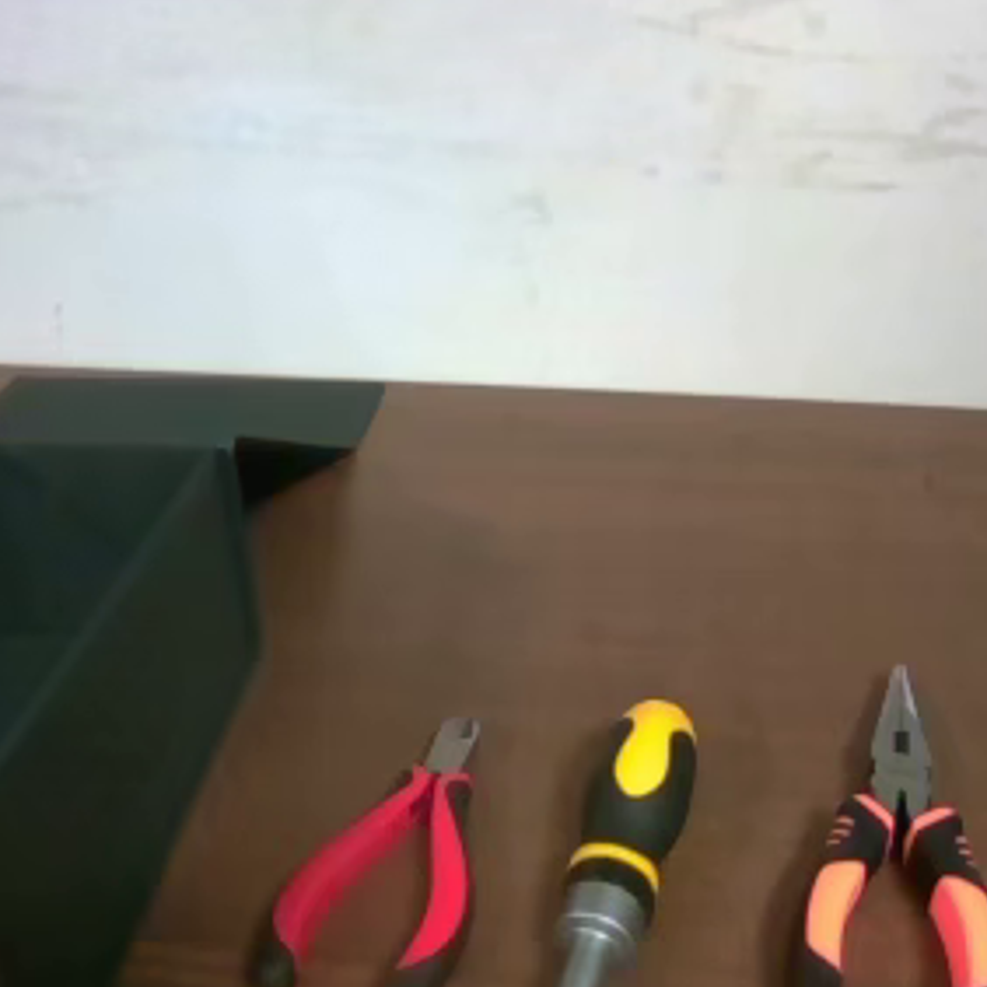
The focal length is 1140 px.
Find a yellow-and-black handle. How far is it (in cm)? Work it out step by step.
Pixel: (645, 785)
Opposite edges: (590, 784), (685, 818)
Size in the image = sqrt((685 - 590)^2 + (818 - 784)^2) = 101 px
Actual size: about 2.8 cm
Depth = focal length * actual size / size in the image = 1140 * 2.8 / 101 = 31.6 cm
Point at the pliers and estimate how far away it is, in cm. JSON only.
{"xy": [894, 824], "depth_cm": 32.3}
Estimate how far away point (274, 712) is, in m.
0.383
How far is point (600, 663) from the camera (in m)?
0.409
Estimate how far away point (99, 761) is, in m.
0.285
